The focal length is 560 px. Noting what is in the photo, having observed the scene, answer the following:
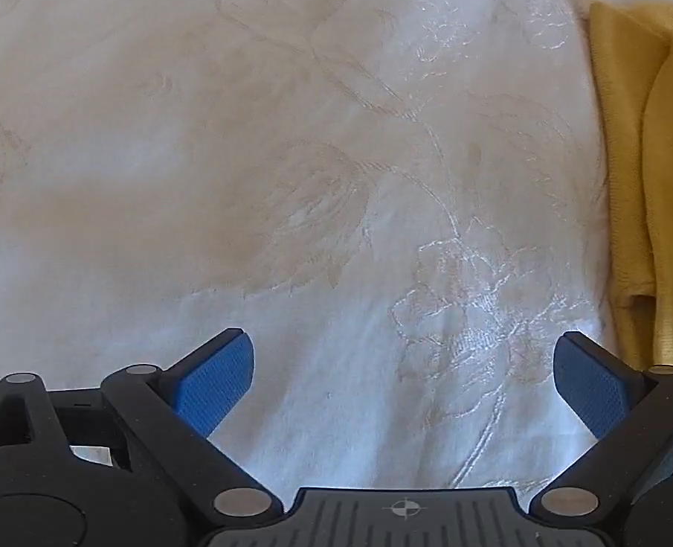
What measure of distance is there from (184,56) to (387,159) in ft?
0.28

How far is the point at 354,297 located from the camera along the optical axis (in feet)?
0.59

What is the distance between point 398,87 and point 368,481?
14.3 cm

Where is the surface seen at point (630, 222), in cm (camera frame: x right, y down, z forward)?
(12.1, -1.9, 20.4)

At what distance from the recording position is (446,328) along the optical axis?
18.3cm

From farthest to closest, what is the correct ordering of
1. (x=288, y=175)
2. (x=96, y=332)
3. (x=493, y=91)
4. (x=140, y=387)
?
(x=493, y=91) → (x=288, y=175) → (x=96, y=332) → (x=140, y=387)

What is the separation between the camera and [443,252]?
0.621ft

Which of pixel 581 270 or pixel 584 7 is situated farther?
pixel 584 7

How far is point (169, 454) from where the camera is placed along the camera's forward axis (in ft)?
0.24

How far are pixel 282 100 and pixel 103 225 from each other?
0.255ft

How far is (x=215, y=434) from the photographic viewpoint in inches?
6.51

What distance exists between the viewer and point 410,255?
7.35 inches

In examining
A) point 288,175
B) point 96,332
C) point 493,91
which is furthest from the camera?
point 493,91

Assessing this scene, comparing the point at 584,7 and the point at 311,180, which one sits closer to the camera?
the point at 311,180

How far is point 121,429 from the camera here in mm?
85

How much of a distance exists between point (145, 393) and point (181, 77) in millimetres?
137

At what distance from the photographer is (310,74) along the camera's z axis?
19.8 cm

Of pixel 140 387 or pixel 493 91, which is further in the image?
pixel 493 91

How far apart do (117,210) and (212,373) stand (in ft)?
0.28

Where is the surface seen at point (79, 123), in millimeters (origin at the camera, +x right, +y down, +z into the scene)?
(-94, -51, 179)

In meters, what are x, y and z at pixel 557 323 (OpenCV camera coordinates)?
(0.081, 0.020, 0.192)

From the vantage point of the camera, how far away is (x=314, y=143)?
191mm

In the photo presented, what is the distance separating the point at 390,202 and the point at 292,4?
9.4 centimetres
